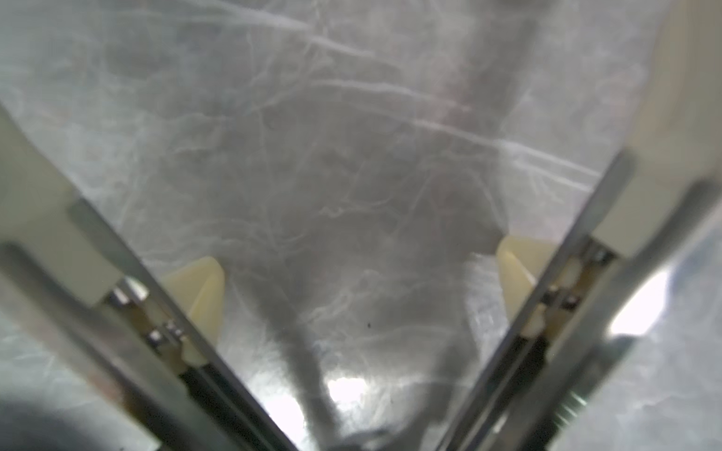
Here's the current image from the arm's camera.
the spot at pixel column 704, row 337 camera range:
9.8 cm.
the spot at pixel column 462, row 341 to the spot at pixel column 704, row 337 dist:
7.4 cm.
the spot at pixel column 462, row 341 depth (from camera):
9.2 cm.
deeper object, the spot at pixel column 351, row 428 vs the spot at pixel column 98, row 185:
The spot at pixel column 351, row 428.
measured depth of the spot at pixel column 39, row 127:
7.1 cm.
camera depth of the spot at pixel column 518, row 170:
8.3 cm.
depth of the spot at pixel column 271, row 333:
8.7 cm.
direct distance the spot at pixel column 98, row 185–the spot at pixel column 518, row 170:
10.5 cm.
